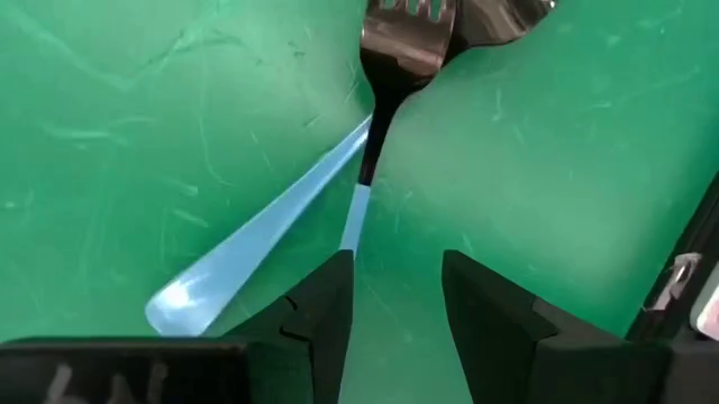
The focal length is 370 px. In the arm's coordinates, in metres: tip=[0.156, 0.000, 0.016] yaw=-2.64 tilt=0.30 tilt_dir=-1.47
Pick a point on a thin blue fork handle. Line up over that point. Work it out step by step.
Thin blue fork handle: pixel (185, 306)
Where the gripper would land: (382, 246)
Error right in the picture ~ -0.068 m
Error up in the picture ~ -0.018 m
Picture right, in the arm's axes = (cos(yaw), sin(yaw)) = (cos(-2.64), sin(-2.64)) = (-0.877, -0.481)
Picture up, in the arm's axes = (-sin(yaw), cos(yaw)) = (0.481, -0.877)
Move = error right * picture right + error up * picture up = -0.068 * (-0.877, -0.481) + (-0.018) * (0.481, -0.877) = (0.051, 0.048) m
Goal = tip + move = (0.156, 0.000) + (0.051, 0.048) = (0.207, 0.048) m
Distance to move = sqrt(0.051**2 + 0.048**2) = 0.070 m
Lined up to begin with (within 0.02 m)? 0.070 >= 0.02, so no
